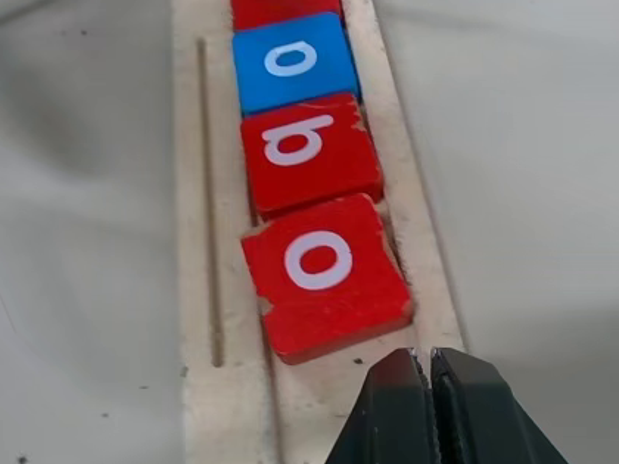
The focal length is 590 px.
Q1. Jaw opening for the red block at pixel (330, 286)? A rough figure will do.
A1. 29 millimetres

